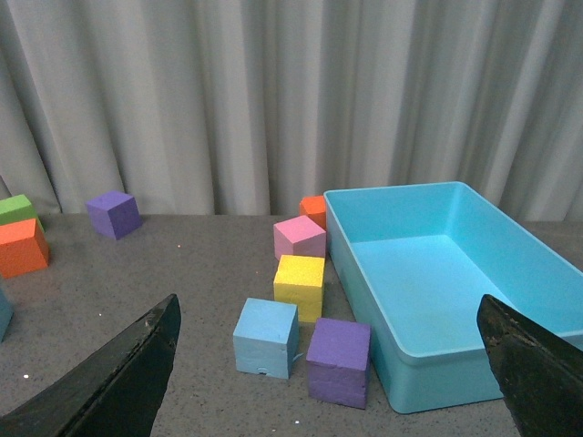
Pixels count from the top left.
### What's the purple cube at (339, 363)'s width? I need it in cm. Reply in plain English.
About 6.0 centimeters across.

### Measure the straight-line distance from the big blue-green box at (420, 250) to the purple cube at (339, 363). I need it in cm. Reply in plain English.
~32.3 centimeters

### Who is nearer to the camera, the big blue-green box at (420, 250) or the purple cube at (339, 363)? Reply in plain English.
That's the purple cube.

